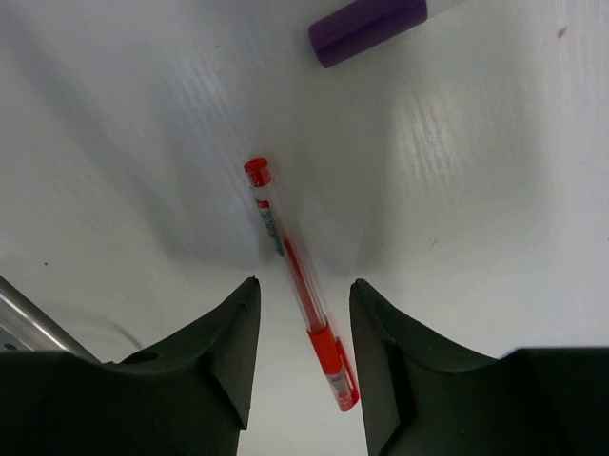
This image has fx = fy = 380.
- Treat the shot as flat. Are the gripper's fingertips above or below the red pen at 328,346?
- Above
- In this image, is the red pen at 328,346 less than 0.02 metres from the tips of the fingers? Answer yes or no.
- No
